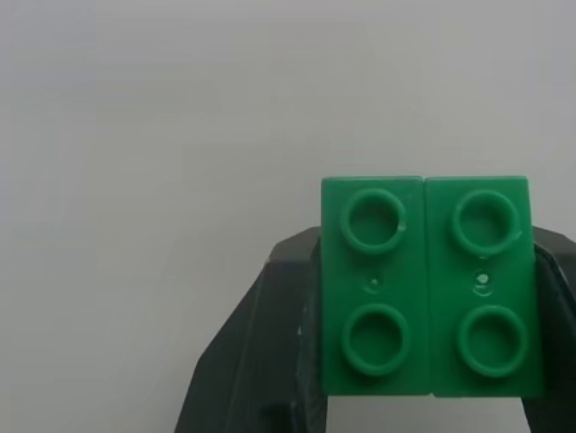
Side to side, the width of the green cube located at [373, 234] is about 1.6 cm.
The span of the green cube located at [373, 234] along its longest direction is 3.2 cm.
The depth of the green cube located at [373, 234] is 8.1 cm.
